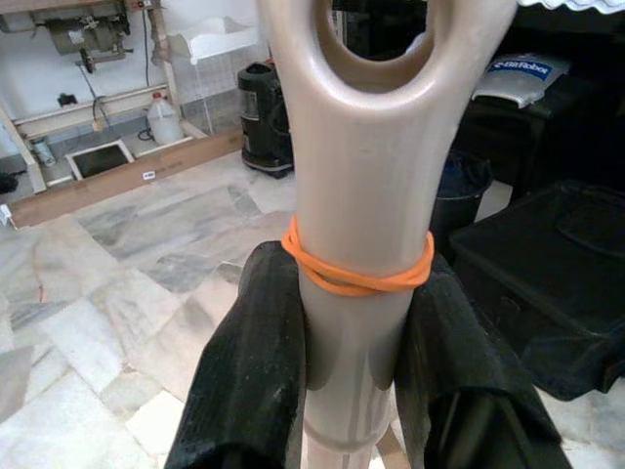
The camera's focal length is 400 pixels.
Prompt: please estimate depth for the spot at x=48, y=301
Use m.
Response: 1.173 m

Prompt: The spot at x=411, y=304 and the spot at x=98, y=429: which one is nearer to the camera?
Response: the spot at x=411, y=304

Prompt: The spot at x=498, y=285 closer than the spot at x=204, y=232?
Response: yep

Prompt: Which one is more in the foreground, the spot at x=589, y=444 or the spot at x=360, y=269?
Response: the spot at x=360, y=269

